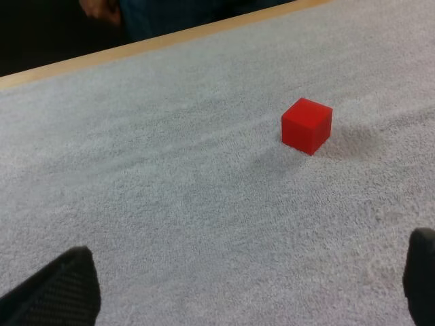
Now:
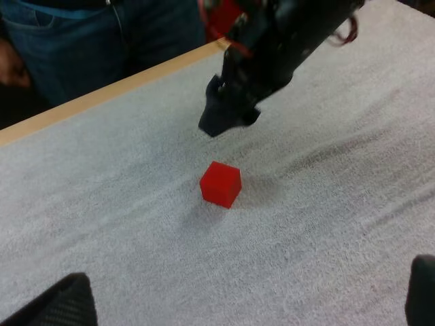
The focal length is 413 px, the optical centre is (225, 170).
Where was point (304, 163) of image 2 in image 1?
[414, 119]
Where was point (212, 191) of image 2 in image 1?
[294, 130]
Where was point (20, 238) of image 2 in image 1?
[78, 153]
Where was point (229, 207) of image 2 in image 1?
[311, 154]
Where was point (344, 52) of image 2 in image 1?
out of view
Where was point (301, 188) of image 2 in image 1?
[406, 145]
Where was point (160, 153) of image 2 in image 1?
[240, 92]
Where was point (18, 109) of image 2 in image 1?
[104, 46]
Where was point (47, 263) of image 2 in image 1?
[99, 180]
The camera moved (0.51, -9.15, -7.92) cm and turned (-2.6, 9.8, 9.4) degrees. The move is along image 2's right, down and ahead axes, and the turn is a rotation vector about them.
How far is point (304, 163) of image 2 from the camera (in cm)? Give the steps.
Match in image 1: (414, 119)
Lens distortion: small
With the camera's turn undone = (414, 119) rotated by (2.6, -9.8, -9.4) degrees = (324, 80)
Disparity in y = 80 − 163 = -83 px
Pixels from centre = 80 − 170 = -90 px
Depth = (focal length × move down − pixels from centre × move ahead) ÷ disparity = (413 × (-9.15) − (-90) × (-7.92)) ÷ (-83) = (-3778.95 − 712.8) ÷ (-83) = -4491.75 ÷ (-83) = 54.1 cm
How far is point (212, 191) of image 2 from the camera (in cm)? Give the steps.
Match in image 1: (294, 130)
Lens distortion: small
With the camera's turn undone = (294, 130) rotated by (2.6, -9.8, -9.4) degrees = (214, 107)
Disparity in y = 107 − 191 = -84 px
Pixels from centre = 107 − 170 = -63 px
Depth = (focal length × move down − pixels from centre × move ahead) ÷ disparity = (413 × (-9.15) − (-63) × (-7.92)) ÷ (-84) = (-3778.95 − 498.96) ÷ (-84) = -4277.91 ÷ (-84) = 50.9 cm
